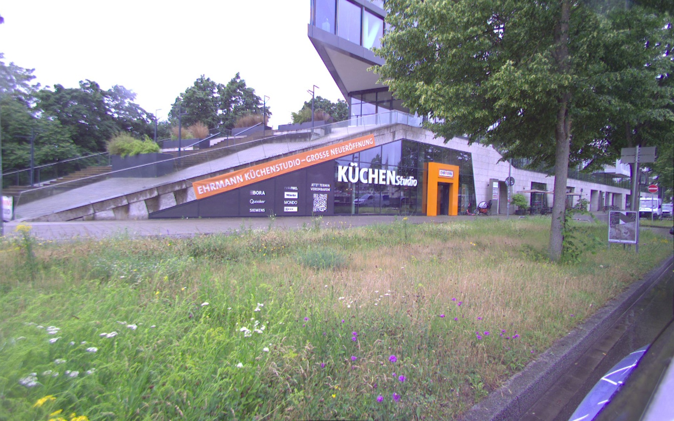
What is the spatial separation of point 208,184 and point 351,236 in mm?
9949

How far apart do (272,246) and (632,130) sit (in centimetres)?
1616

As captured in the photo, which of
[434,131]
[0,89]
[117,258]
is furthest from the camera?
[434,131]

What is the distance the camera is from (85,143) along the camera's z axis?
35.8 m

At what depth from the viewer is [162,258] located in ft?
18.0

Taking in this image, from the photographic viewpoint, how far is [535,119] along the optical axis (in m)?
7.70

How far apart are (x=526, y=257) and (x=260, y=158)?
45.0ft

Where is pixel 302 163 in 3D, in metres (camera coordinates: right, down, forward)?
(-1.68, -2.32, 19.68)

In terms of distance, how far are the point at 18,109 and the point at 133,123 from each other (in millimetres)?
9963

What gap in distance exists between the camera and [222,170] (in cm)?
1693

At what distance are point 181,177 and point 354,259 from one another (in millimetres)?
12113

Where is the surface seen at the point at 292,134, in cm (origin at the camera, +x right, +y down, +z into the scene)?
(-269, -463, 2330)

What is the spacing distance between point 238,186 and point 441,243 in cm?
1119

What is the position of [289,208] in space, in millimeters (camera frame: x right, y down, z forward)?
(-2364, 101, 19292)

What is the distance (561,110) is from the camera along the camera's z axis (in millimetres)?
7117

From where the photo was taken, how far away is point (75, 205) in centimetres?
1366

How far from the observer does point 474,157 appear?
31592 mm

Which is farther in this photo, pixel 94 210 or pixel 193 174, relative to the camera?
pixel 193 174

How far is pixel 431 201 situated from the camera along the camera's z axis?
2671cm

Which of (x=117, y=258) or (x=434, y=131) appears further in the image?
(x=434, y=131)

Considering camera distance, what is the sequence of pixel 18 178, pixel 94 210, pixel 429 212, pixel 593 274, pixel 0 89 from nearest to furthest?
pixel 593 274
pixel 0 89
pixel 94 210
pixel 429 212
pixel 18 178

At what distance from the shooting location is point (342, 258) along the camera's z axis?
6.37 meters

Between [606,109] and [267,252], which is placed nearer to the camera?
[267,252]
